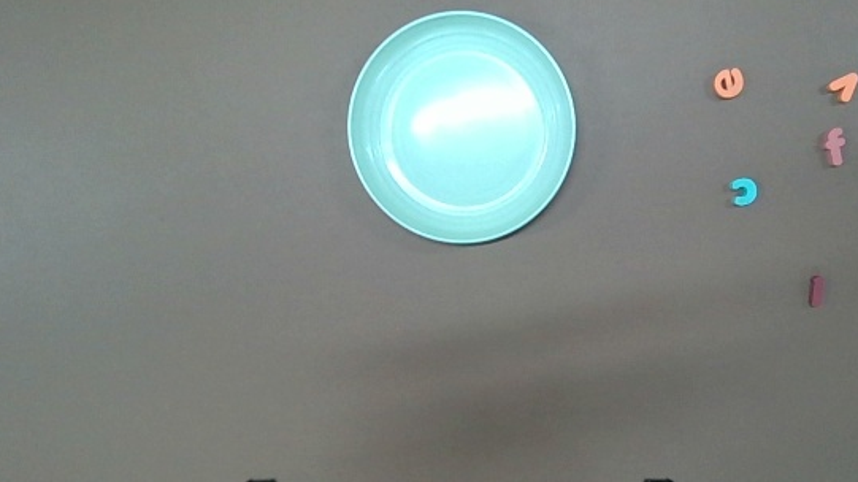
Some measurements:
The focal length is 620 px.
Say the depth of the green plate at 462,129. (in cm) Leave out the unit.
54.7
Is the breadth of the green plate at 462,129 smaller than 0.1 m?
no
